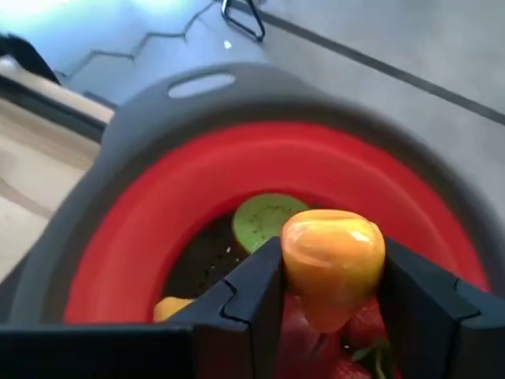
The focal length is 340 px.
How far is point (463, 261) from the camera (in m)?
0.17
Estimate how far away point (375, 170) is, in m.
0.19
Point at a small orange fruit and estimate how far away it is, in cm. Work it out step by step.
Position in the image: (332, 259)
Endpoints: (285, 271), (382, 271)
Size in the image = 382 − 285 = 97 px
True size ≈ 2.6 cm
Distance from the camera = focal length × true size / size in the image = 340 × 2.6 / 97 = 9.1 cm
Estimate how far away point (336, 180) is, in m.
0.20
